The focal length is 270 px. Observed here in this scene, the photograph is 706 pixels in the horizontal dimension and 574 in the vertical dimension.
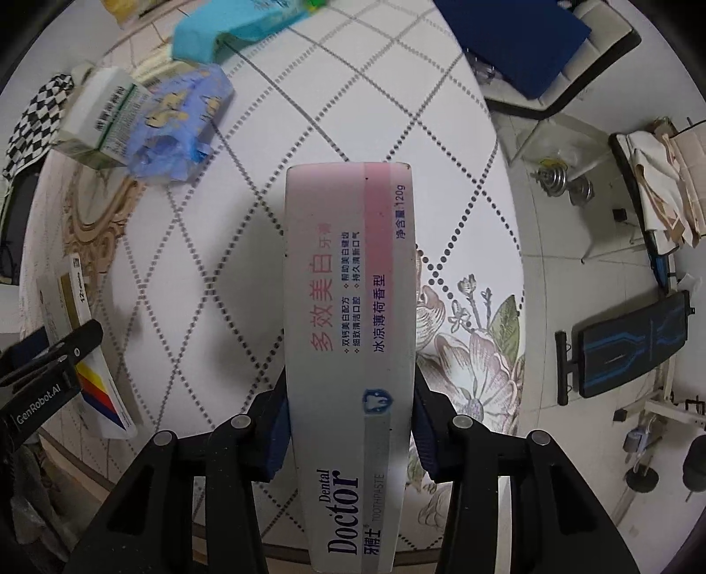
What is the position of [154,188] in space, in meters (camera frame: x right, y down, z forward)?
(-0.150, -0.086, 0.155)

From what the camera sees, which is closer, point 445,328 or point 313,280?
point 313,280

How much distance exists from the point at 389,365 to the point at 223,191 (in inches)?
5.72

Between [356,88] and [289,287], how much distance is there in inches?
6.15

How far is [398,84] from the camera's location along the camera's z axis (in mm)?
144

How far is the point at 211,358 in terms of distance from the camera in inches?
5.79

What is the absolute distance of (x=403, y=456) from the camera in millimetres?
87

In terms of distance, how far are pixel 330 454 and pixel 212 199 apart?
159 mm

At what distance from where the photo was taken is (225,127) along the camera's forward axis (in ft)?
0.499

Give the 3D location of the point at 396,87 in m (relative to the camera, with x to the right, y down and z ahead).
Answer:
(0.032, -0.148, 0.144)

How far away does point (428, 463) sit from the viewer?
67mm

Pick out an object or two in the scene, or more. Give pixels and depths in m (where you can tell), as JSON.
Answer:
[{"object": "table", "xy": [274, 132], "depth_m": 0.149}, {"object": "weight bench", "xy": [626, 345]}, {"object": "toothpaste carton", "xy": [348, 353], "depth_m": 0.085}]

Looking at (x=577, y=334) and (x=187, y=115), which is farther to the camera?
(x=577, y=334)

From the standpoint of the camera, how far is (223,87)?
0.141 metres

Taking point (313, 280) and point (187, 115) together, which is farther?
point (187, 115)

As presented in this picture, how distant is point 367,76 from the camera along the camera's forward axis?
0.478 feet

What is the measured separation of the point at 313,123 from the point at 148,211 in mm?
137

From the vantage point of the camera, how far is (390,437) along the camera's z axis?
0.282ft
